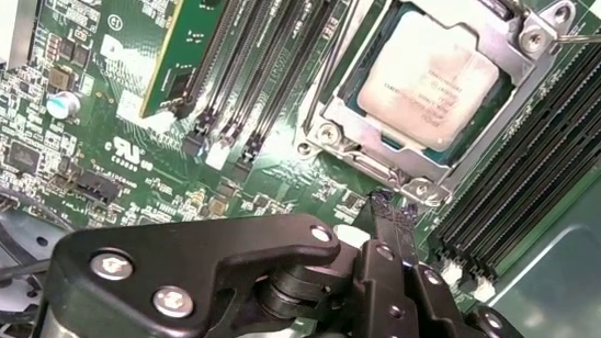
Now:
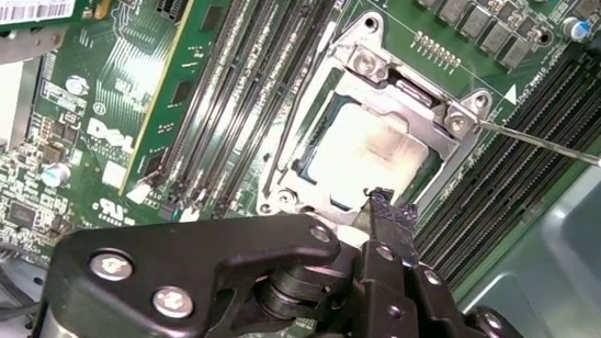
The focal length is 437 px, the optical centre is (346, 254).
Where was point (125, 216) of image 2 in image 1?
[142, 159]
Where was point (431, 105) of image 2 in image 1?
[505, 17]
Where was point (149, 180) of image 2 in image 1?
[173, 107]
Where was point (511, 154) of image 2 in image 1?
[590, 82]
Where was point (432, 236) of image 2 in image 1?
[492, 183]
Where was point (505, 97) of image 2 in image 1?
[589, 9]
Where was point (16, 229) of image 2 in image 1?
[18, 175]
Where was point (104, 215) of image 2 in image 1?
[118, 158]
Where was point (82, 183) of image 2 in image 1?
[94, 118]
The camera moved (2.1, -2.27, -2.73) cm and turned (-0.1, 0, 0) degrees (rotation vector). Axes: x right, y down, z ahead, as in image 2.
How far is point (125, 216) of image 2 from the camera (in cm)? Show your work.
In image 1: (142, 159)
Lens distortion: small
With the camera's turn undone = (142, 159) rotated by (0.1, 0, 0) degrees = (142, 158)
Shift in y = 158 - 216 = -58 px
Pixels from centre = 158 - 254 = -96 px
Depth = (focal length * move down - pixels from centre * move ahead) / shift = (437 * (-2.27) - (-96) * (-2.73)) / (-58) = (-991.99 - 262.08) / (-58) = -1254.07 / (-58) = 21.6 cm
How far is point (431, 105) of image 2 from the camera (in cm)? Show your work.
In image 1: (505, 17)
Lens distortion: small
With the camera's turn undone = (505, 17) rotated by (0.1, 0, 0) degrees = (505, 16)
Shift in y = 16 - 105 = -89 px
Pixels from centre = 16 - 254 = -238 px
Depth = (focal length * move down - pixels from centre * move ahead) / shift = (437 * (-2.27) - (-238) * (-2.73)) / (-89) = (-991.99 - 649.74) / (-89) = -1641.73 / (-89) = 18.4 cm
